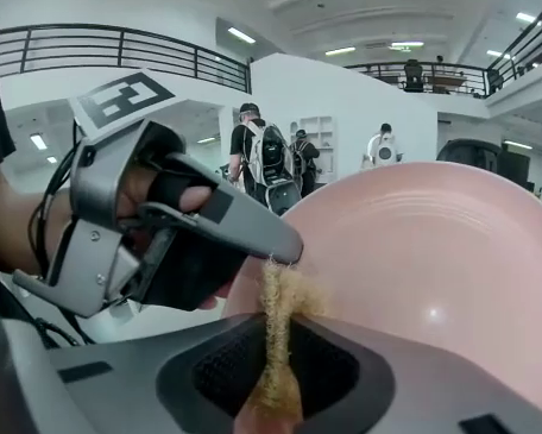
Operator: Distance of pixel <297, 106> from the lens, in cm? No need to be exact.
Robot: Looks like 327 centimeters.
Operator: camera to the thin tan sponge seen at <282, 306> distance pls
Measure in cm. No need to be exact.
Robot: Around 9 centimeters.
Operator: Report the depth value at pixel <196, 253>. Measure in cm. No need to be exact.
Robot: About 13 centimeters.
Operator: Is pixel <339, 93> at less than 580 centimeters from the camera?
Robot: yes
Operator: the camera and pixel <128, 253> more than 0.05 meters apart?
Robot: yes
